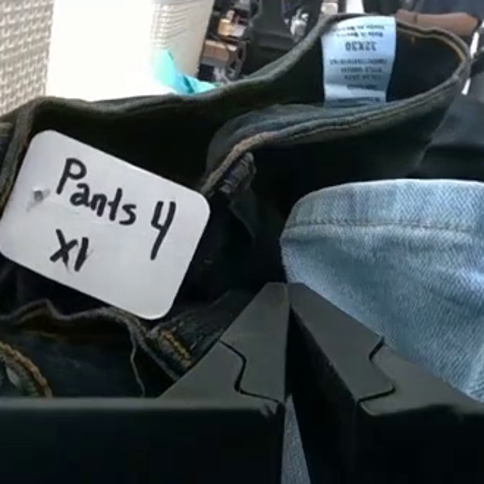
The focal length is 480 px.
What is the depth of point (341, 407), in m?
0.066
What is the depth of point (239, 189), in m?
0.132
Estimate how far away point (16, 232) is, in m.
0.126
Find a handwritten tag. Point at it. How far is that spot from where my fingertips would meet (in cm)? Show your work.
Where the fingertips would meet: at (291, 306), depth ≈ 11.0 cm
Handwritten tag: at (103, 225), depth ≈ 12.6 cm
Ahead = object depth - fingertip depth = 12.6 - 11.0 = 1.6 cm
Right of the fingertips ≈ -4.8 cm
Down from the fingertips ≈ -1.9 cm
Total distance = sqrt(ahead^2 + right^2 + down^2) = sqrt(1.6^2 + (-4.8)^2 + (-1.9)^2) = 5.4 cm
